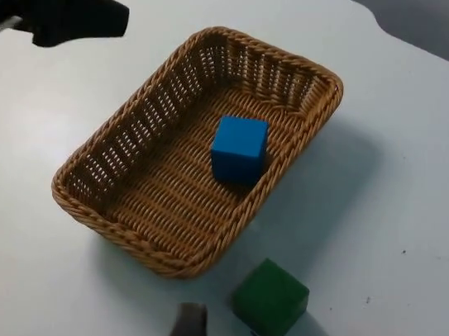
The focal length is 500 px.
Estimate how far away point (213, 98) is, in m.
0.632
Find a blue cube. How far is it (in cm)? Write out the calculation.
Location: (239, 149)
Endpoints: (233, 183), (243, 118)
Span in the image = √((243 - 233)² + (183 - 118)²) = 66 px
Physical span ≈ 7.0 cm
Depth = focal length · physical span / span in the image = 500 · 7.0 / 66 = 53.0 cm
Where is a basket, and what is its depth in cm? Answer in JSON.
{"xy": [156, 260], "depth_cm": 45.4}
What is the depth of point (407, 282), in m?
0.490
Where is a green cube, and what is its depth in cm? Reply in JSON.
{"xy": [270, 299], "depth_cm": 44.2}
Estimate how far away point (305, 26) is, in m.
0.690
